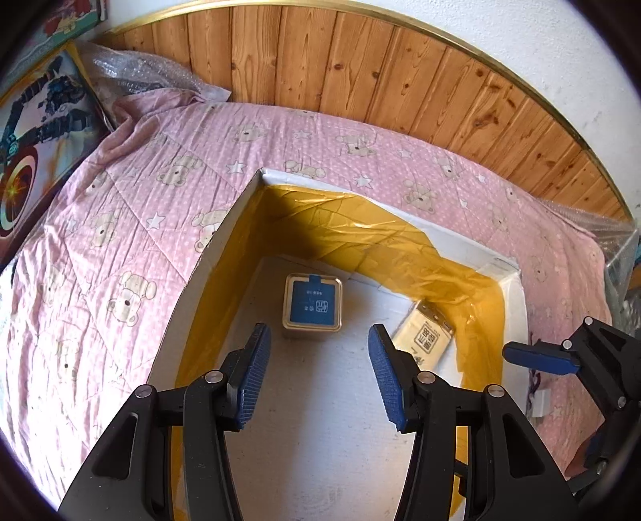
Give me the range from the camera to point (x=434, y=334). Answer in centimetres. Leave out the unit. 22.0
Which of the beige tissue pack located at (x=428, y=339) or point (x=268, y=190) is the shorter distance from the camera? point (x=268, y=190)
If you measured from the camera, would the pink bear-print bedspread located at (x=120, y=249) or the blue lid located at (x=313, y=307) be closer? blue lid
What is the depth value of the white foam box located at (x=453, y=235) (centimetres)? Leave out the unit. 15.8
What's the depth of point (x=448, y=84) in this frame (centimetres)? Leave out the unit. 30.2
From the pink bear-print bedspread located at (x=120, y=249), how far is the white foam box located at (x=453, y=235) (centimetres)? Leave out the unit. 34.9
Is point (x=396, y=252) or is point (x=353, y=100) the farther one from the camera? point (x=353, y=100)
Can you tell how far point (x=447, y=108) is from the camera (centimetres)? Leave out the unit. 34.4
